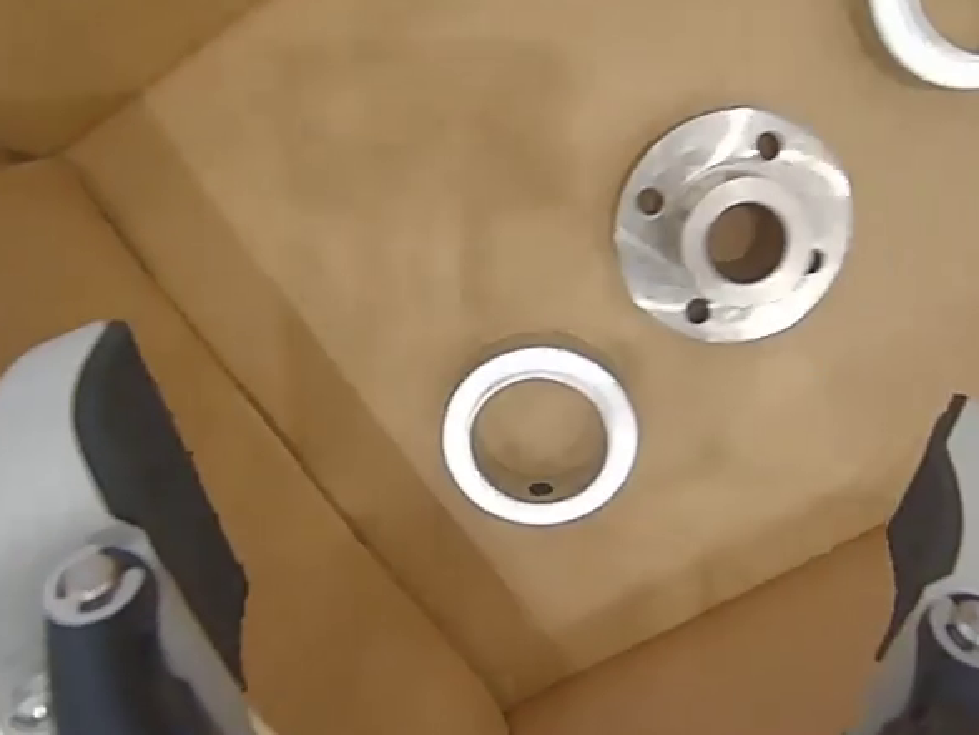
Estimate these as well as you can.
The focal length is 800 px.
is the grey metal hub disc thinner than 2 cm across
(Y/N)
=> N
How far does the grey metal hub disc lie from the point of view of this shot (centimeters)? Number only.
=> 19.2
